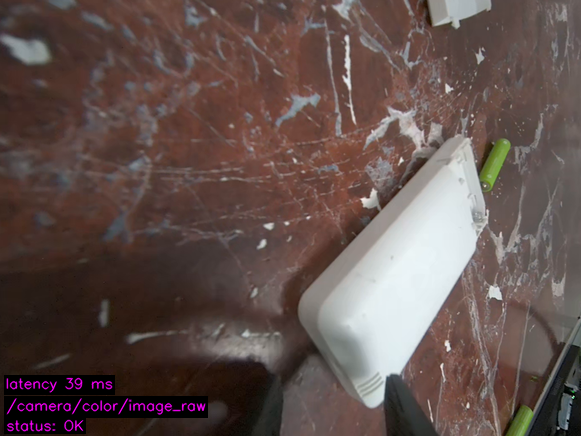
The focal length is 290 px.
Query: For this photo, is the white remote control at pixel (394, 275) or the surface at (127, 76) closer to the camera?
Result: The surface at (127, 76)
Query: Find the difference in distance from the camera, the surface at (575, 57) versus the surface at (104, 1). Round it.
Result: 0.24 m
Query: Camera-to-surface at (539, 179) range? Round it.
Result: 0.25 m
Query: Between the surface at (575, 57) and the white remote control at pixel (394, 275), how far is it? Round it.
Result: 0.43 m
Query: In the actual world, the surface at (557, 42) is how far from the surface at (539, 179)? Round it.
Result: 0.15 m
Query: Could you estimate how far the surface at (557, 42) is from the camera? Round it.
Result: 0.27 m
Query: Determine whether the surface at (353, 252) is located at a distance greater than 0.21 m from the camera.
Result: No
